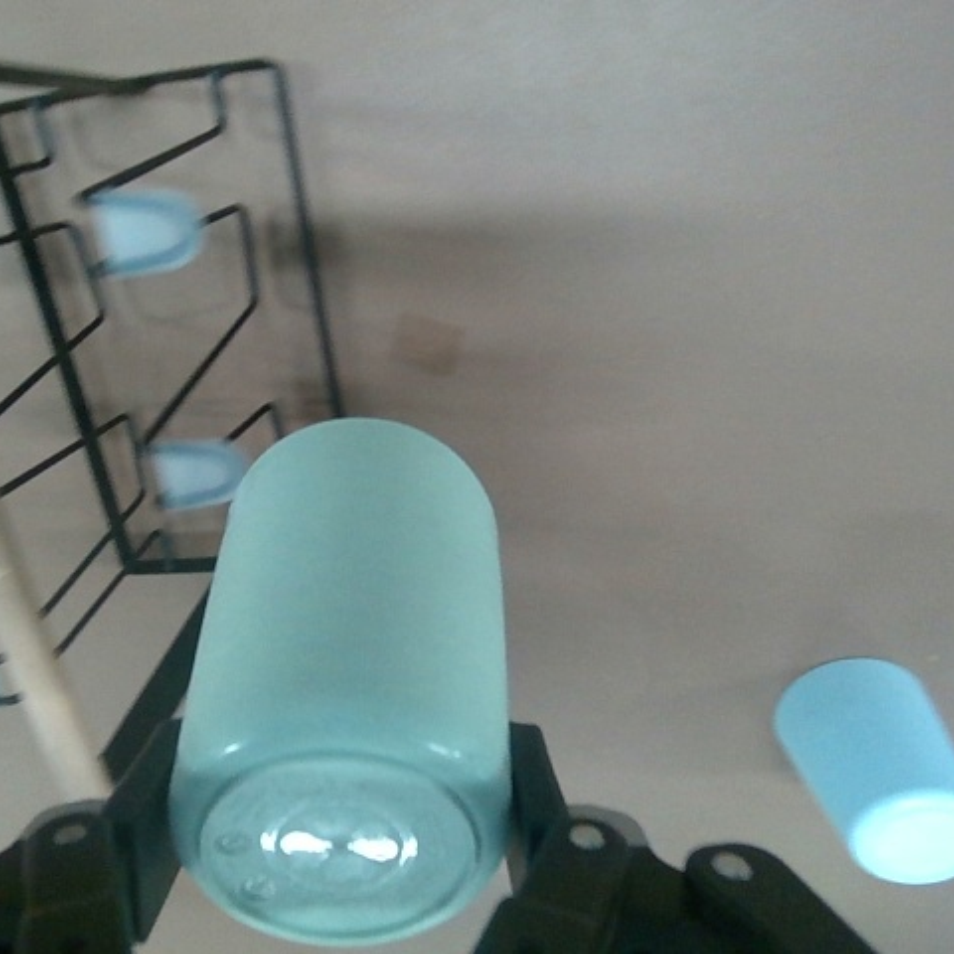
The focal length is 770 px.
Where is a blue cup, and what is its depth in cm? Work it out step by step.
Location: (879, 772)
Edge pixels: (824, 811), (948, 733)
Size in the image = sqrt((948 - 824)**2 + (811 - 733)**2) = 146 px
True size ~ 7.0 cm
Distance from the camera = focal length * true size / size in the image = 770 * 7.0 / 146 = 36.9 cm
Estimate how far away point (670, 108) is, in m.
0.300
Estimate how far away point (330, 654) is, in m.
0.128
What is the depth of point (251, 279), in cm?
34.4
